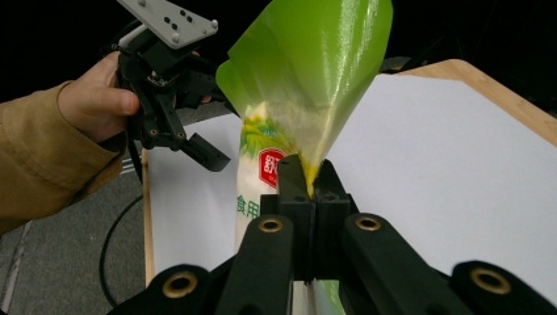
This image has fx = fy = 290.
The estimated depth of pixel (486, 225) from the camera is 0.300 meters.
The camera is separated from pixel (84, 267) by 0.995 meters.
Weighing pixel (132, 223) against pixel (158, 268) for camera distance, the nearer is pixel (158, 268).
Measured from the camera, pixel (482, 80) sits behind pixel (427, 231) by 0.191 meters.
The distance between the lens and pixel (364, 261) is 0.061 meters.
